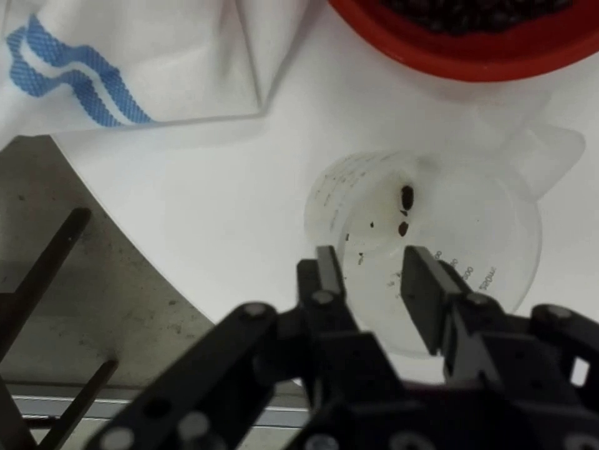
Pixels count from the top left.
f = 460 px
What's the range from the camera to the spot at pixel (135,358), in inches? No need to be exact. Around 48 in
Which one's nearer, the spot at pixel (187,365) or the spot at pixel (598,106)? The spot at pixel (187,365)
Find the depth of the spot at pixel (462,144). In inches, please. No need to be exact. Around 10 in
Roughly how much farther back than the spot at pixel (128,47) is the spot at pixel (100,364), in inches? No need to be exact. Around 42 in
